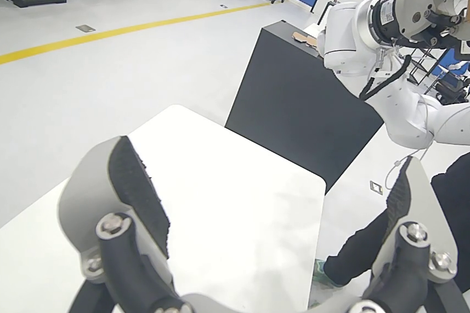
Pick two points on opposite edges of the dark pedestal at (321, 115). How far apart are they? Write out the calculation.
Actual size: about 70.9 cm
Edge pixels: (247, 68), (365, 144)
Size in pixels = sqrt((365 - 247)^2 + (144 - 68)^2) = 140 px
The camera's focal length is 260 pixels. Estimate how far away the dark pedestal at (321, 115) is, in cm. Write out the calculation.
Depth = focal length * actual size / size in pixels = 260 * 70.9 / 140 = 131.7 cm
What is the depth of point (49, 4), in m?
2.304
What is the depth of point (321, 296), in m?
1.315
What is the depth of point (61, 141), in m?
1.347
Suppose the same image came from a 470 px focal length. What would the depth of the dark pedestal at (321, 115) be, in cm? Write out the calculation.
Depth = focal length * actual size / size in pixels = 470 * 70.9 / 140 = 238.0 cm
